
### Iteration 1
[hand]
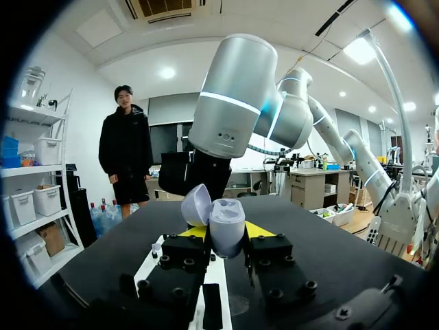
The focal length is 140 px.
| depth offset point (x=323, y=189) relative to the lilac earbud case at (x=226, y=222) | 1540 mm |

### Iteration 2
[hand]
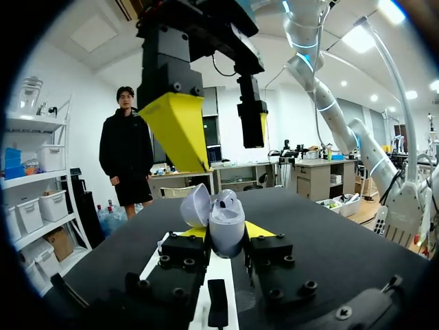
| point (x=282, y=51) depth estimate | 1535 mm |
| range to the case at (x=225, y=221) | 91 mm |

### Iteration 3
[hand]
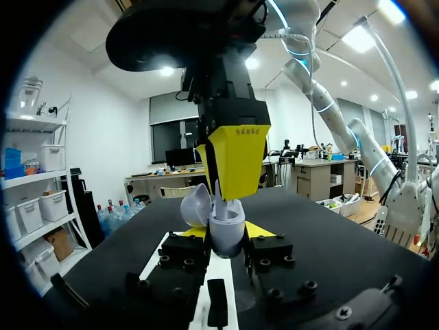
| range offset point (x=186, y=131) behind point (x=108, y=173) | 1315 mm |
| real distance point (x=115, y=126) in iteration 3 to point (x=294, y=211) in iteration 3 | 2868 mm |

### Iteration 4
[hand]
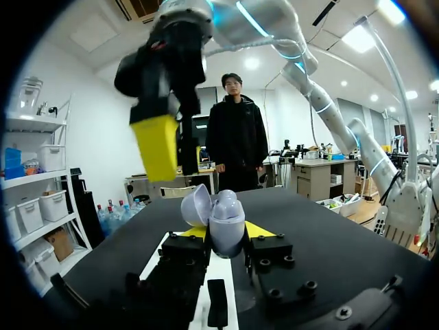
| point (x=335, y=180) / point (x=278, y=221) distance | 1882 mm |
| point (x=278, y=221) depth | 359 mm |
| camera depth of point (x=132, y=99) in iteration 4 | 2461 mm |
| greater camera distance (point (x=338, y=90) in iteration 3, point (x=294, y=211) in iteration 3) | point (x=338, y=90) in iteration 3 |
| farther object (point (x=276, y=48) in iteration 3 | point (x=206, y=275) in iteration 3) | point (x=276, y=48) in iteration 3 |
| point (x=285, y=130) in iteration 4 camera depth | 2874 mm |
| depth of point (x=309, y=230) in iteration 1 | 321 mm |
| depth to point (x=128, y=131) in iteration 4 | 2410 mm |
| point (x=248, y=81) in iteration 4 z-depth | 2651 mm |
